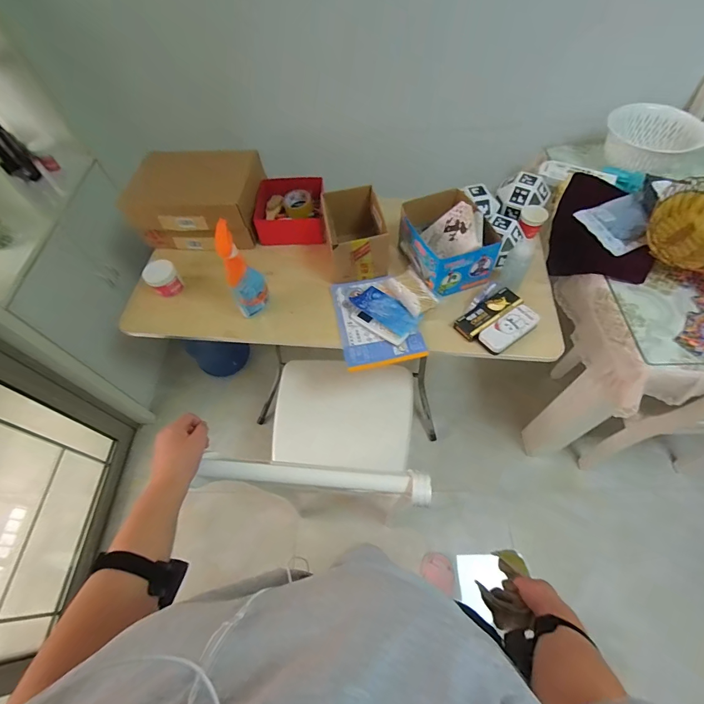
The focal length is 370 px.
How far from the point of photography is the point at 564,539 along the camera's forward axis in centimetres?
133.9

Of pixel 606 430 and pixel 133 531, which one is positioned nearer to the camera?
pixel 133 531

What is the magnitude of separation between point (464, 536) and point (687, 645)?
0.803 m

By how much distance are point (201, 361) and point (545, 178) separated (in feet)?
4.925

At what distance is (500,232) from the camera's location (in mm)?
1004

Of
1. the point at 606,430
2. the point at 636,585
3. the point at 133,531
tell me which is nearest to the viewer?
the point at 133,531

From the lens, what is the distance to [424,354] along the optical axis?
907 millimetres

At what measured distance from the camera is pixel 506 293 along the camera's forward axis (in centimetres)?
97.4

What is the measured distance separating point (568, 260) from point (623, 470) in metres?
1.037

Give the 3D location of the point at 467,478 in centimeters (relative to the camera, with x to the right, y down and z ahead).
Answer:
(46.3, 50.8, 147.4)

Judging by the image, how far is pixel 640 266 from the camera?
0.958 meters

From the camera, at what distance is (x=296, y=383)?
4.385ft

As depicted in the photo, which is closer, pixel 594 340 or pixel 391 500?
pixel 594 340

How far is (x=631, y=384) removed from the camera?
0.856m

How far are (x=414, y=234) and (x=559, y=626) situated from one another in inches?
32.54

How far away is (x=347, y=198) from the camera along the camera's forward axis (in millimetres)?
1055

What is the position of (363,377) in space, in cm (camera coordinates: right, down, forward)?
(4.0, 9.1, 129.3)

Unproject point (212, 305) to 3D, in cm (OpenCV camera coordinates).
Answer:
(-59.5, -20.0, 156.2)

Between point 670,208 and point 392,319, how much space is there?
2.757ft

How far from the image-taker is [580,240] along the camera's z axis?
1142 millimetres

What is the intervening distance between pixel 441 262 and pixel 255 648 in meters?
0.843

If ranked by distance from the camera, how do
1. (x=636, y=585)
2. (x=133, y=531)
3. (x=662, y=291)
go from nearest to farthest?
1. (x=133, y=531)
2. (x=662, y=291)
3. (x=636, y=585)

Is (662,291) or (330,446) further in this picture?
(330,446)
